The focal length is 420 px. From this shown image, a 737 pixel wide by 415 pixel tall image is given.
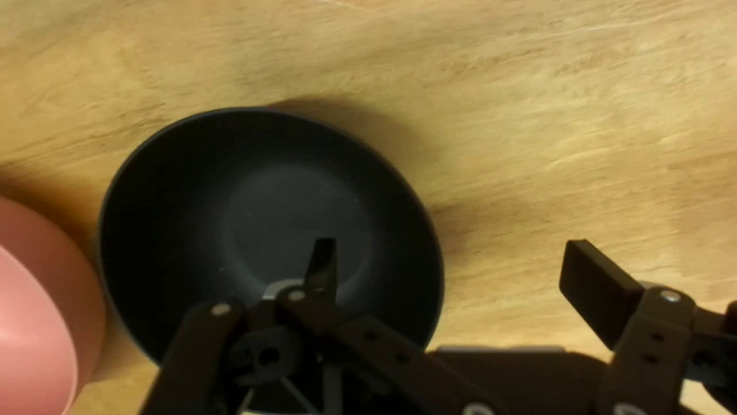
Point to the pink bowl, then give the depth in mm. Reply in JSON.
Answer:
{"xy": [34, 311], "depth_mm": 301}

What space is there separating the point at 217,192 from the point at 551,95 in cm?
20.0

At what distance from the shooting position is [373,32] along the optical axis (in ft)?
0.745

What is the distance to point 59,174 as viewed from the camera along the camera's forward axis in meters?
0.266

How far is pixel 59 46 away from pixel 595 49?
296mm

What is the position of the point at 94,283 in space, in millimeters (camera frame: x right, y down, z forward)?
(-176, 47, 268)

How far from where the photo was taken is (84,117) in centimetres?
25.3

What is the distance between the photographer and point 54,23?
0.236m

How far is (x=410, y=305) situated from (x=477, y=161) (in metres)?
0.092

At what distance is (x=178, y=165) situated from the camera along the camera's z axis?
0.226 m

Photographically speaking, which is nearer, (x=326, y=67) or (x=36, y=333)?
(x=326, y=67)

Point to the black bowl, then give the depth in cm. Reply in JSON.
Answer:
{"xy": [277, 202], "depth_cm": 26.1}

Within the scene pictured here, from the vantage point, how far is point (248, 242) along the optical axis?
0.271 meters

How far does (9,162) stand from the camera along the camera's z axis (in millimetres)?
266

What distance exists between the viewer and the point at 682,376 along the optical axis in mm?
81

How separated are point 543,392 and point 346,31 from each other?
0.201 m

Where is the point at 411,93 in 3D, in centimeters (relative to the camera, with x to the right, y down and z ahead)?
(2.3, -6.5, 23.7)

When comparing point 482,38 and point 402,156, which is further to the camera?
point 402,156

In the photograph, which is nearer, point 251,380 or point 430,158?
point 251,380
